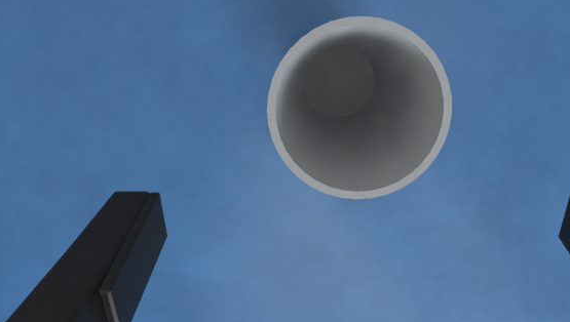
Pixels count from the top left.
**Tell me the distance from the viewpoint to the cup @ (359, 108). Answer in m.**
0.282

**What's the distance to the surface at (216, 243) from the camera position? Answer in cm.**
31.1

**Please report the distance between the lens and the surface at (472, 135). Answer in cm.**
28.8

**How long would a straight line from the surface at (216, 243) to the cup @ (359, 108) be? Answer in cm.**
12.1

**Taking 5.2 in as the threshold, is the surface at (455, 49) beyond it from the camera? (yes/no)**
yes

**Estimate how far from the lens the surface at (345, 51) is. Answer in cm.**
27.4

